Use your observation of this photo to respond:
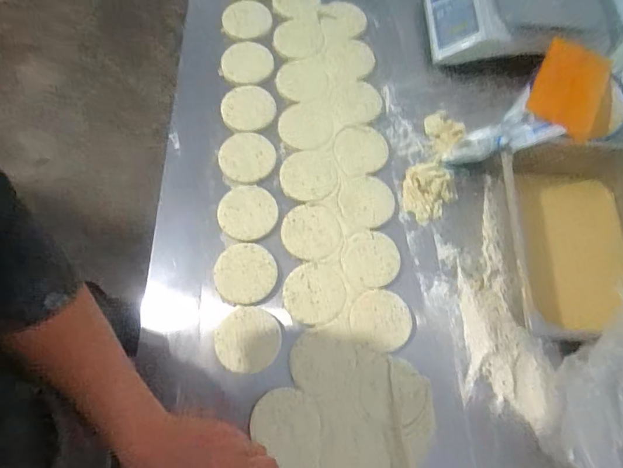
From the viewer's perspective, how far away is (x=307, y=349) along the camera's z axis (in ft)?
2.22

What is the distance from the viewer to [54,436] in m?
0.39

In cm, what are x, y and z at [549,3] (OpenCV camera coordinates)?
(52.8, -51.0, 97.1)

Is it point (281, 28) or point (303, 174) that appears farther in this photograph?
point (281, 28)

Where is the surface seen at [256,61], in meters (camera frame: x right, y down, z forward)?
(-0.108, -0.342, 0.867)

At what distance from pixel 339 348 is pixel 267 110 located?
1.499 ft

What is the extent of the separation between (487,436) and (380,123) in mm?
554

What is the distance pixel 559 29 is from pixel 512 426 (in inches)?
34.55

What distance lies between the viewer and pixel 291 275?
0.70m

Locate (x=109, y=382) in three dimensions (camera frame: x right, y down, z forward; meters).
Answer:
(-0.188, 0.139, 0.408)

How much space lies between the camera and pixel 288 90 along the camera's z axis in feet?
2.78

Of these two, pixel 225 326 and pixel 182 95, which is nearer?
pixel 225 326

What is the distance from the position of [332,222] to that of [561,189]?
17.54 inches

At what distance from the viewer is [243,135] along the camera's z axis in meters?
0.79

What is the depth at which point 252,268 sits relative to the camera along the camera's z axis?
2.334 feet

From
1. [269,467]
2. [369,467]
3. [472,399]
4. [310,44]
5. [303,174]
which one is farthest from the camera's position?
[310,44]

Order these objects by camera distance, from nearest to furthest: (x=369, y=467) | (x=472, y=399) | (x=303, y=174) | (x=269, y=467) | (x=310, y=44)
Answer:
(x=269, y=467)
(x=369, y=467)
(x=472, y=399)
(x=303, y=174)
(x=310, y=44)

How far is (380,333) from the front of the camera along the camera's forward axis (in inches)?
26.25

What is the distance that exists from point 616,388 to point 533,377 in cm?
18.4

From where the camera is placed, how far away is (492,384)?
2.215 feet

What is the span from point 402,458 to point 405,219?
0.37 metres

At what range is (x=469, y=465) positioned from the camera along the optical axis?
25.15 inches

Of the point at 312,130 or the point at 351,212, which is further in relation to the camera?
the point at 312,130
